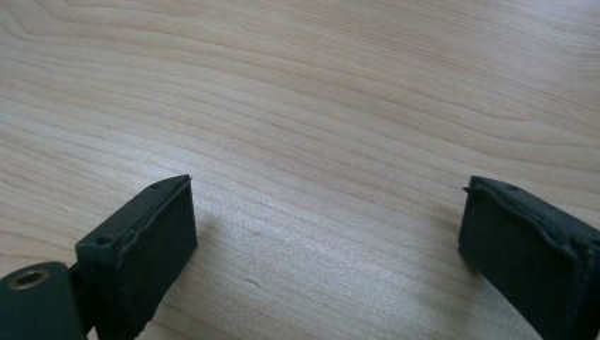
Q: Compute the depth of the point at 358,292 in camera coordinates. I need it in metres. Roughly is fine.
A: 0.09 m
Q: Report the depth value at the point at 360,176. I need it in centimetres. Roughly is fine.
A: 11 cm
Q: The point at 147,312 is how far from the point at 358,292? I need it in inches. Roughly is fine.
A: 2 in
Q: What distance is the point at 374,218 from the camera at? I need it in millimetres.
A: 105 mm
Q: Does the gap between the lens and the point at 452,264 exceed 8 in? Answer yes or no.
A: no
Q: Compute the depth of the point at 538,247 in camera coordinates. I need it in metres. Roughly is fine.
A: 0.06 m
